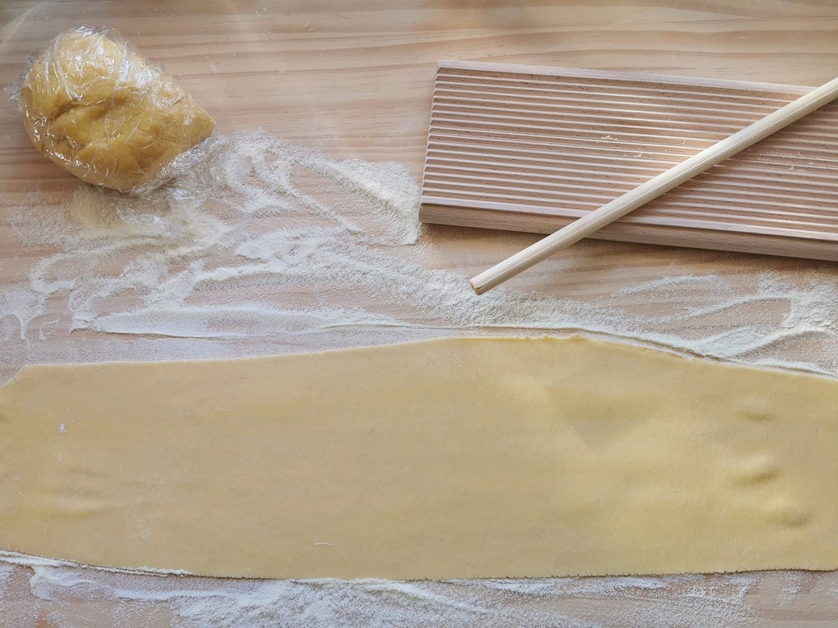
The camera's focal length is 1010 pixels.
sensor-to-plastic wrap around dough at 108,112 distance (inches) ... 18.6
